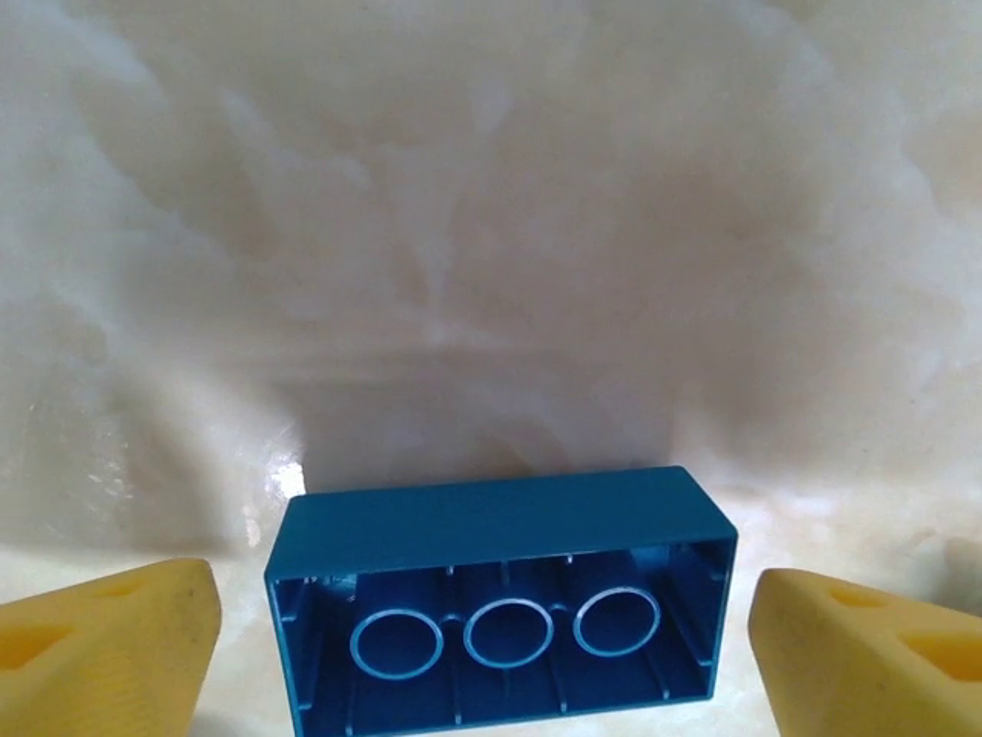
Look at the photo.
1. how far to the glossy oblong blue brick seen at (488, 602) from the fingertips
1.0 cm
